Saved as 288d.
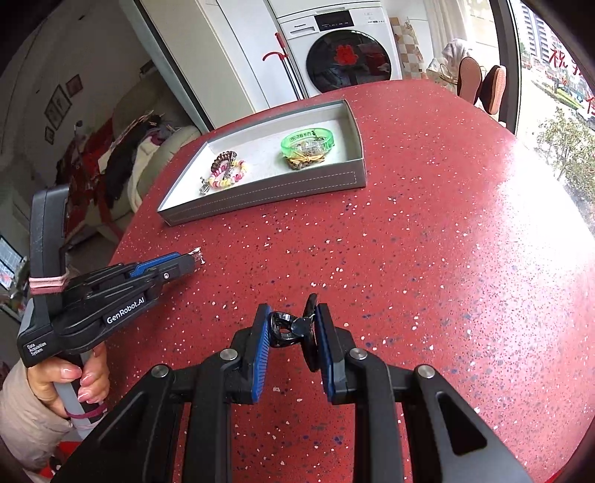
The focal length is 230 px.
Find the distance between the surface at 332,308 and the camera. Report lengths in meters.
~0.167 metres.
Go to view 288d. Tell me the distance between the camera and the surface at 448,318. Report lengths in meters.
~0.128 metres.
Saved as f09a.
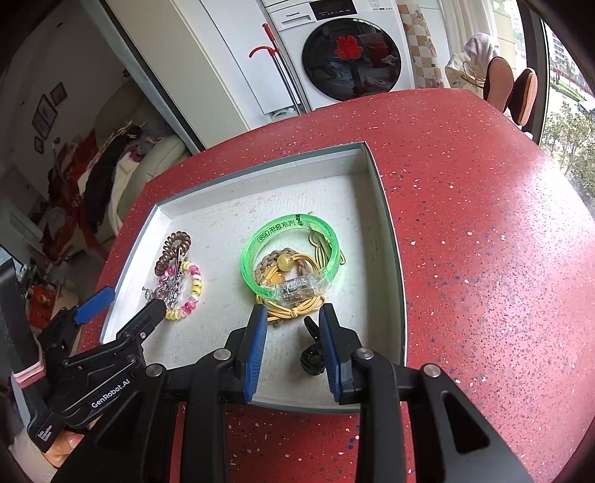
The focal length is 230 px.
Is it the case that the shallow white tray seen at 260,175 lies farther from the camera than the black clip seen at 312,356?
Yes.
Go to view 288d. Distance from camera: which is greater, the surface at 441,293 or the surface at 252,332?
The surface at 441,293.
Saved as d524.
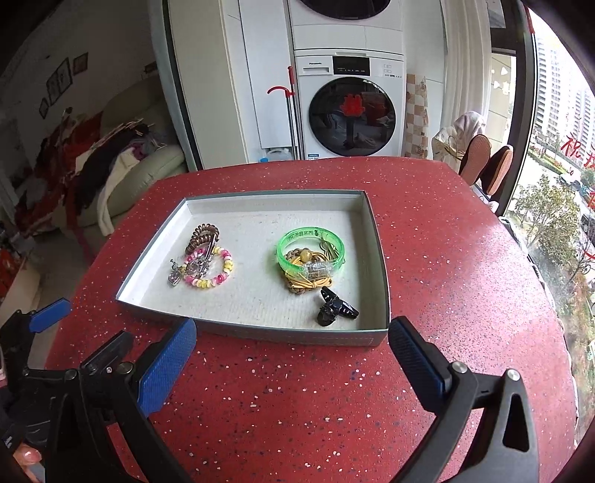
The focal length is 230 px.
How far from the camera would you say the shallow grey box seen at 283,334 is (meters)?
~0.178 metres.
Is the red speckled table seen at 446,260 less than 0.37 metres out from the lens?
Yes.
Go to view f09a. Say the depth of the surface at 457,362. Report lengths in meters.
~0.102 metres.
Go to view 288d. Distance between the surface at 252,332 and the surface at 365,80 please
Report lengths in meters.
~1.515 metres.
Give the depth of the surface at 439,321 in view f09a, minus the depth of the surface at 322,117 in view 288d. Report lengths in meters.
-0.227 metres.
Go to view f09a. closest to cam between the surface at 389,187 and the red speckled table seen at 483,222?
The red speckled table seen at 483,222.
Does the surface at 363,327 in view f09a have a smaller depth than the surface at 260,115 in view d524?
Yes.
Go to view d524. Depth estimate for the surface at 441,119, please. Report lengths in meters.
~1.053 metres.
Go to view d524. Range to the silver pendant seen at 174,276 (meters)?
~0.261 metres.
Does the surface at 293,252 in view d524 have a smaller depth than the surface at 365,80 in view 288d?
Yes.
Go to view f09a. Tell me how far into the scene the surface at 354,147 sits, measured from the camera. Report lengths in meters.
~0.192 metres.
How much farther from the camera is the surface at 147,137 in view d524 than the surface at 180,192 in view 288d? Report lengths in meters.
0.623 metres.
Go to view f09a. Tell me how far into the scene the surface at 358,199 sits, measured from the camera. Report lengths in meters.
~0.197 metres.
